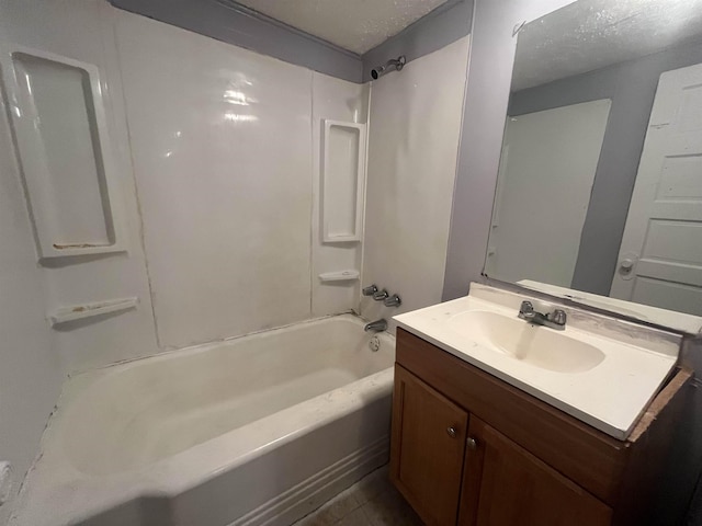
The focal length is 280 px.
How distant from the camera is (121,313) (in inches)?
50.8

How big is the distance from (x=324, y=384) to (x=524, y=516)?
1.28 m

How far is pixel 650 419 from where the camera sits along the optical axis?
1.83 ft

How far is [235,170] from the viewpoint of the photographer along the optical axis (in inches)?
56.9

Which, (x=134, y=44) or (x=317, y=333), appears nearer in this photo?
(x=134, y=44)

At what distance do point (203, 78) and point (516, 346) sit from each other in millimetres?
1763

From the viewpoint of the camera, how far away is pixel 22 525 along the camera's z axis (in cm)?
66

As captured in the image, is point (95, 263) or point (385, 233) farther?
point (385, 233)

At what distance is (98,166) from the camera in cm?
114

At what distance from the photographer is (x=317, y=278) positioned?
6.09 ft

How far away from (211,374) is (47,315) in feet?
2.36

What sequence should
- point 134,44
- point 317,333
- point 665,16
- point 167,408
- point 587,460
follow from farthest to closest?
point 317,333 > point 167,408 > point 134,44 > point 665,16 > point 587,460

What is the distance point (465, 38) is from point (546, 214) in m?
0.82

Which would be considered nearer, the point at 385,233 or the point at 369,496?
the point at 369,496

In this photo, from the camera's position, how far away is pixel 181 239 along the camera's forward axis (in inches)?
54.2

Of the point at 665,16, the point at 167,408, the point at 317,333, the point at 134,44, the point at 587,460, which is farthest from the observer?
the point at 317,333

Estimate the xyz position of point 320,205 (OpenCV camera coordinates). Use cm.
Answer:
(-19, -36, 175)

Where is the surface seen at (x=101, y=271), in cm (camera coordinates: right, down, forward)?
(-109, 4, 122)

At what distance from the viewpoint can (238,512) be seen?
0.93 meters

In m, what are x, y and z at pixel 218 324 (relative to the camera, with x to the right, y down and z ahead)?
(-0.74, 0.35, 1.55)

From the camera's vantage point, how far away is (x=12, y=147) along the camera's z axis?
965 millimetres

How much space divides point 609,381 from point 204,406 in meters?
1.70

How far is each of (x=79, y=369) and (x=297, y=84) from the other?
173 centimetres
